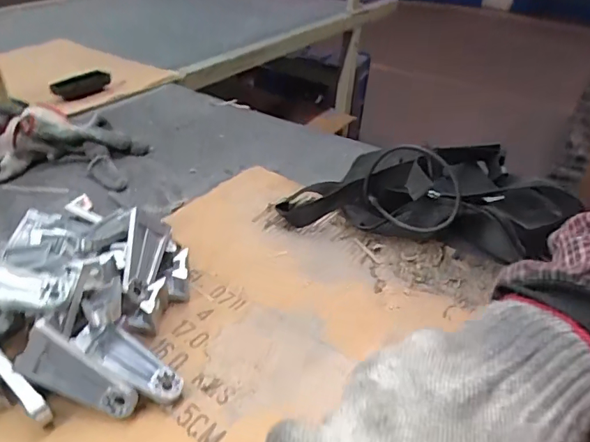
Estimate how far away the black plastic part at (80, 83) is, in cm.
89.1
